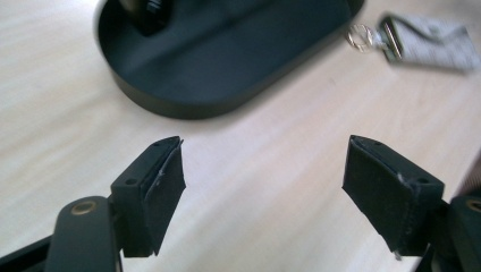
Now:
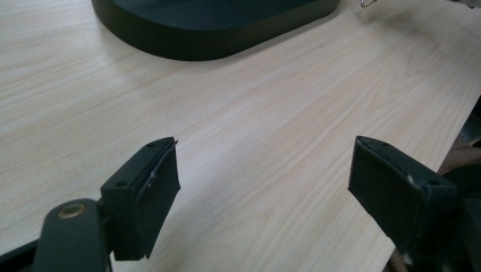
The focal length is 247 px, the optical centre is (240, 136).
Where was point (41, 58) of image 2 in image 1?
[72, 135]
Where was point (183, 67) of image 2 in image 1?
[197, 126]
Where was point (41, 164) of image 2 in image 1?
hidden
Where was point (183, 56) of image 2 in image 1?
[196, 116]
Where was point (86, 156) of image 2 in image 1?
hidden
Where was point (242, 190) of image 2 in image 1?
[255, 251]
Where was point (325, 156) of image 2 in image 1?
[331, 208]
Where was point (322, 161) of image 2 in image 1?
[329, 213]
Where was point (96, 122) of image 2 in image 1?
hidden
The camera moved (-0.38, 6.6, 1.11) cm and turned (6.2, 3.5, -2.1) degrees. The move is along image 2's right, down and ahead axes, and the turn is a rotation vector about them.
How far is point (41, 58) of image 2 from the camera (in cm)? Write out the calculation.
Same point in image 1: (72, 135)
Lens distortion: small
Without the rotation = (72, 135) rotated by (-6.2, -3.5, 2.1) degrees = (48, 156)
Parallax in y = 156 − 58 = 98 px
Pixels from centre = 156 − 136 = 20 px
Depth = (focal length × move down − pixels from centre × move ahead) ÷ parallax = (247 × 6.6 − 20 × 1.11) ÷ 98 = (1630.2 − 22.2) ÷ 98 = 1608 ÷ 98 = 16.4 cm
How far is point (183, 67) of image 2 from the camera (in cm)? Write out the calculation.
Same point in image 1: (197, 126)
Lens distortion: small
Without the rotation = (197, 126) rotated by (-6.2, -3.5, 2.1) degrees = (181, 151)
Parallax in y = 151 − 67 = 84 px
Pixels from centre = 151 − 136 = 15 px
Depth = (focal length × move down − pixels from centre × move ahead) ÷ parallax = (247 × 6.6 − 15 × 1.11) ÷ 84 = (1630.2 − 16.65) ÷ 84 = 1613.55 ÷ 84 = 19.2 cm
